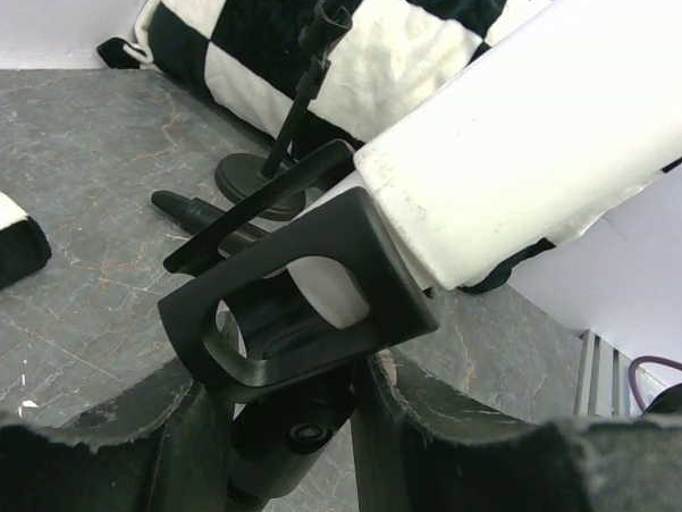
Judging by eye, point <70, 61> is 59.4 centimeters from the camera.
In this image, the depth of point <306, 233> is roughly 8.1 centimeters.
distance from point <565, 307> to point <16, 249> is roughly 68.8 centimeters
